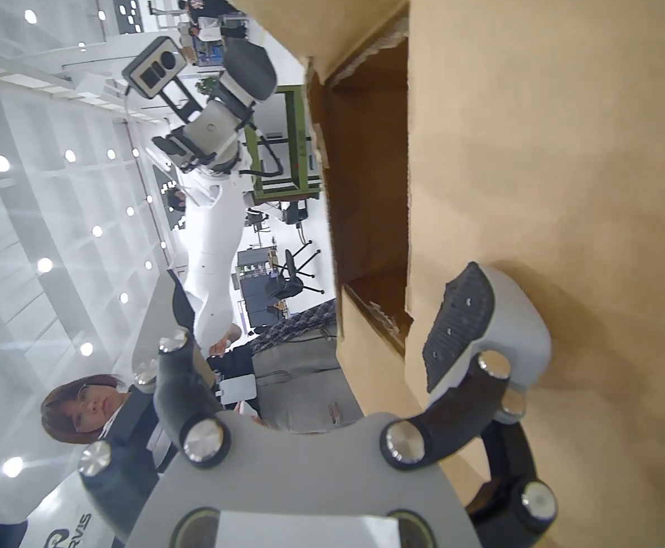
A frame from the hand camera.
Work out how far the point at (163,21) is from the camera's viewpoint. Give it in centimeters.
402 centimeters
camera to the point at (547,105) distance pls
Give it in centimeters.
7 centimeters
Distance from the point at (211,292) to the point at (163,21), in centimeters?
639 centimeters
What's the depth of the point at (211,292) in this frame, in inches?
19 inches
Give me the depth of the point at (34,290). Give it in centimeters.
332 centimeters
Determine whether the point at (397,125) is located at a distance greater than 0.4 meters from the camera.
no
